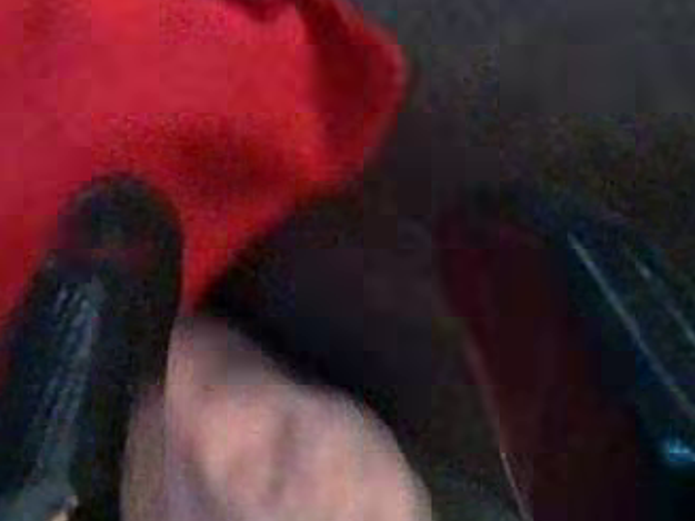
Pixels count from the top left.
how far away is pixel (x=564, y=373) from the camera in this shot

7.6 centimetres

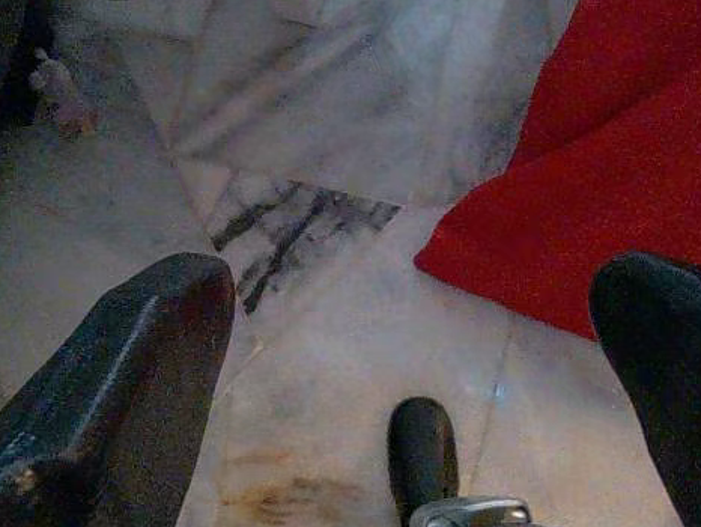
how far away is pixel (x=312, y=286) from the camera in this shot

67.3 centimetres

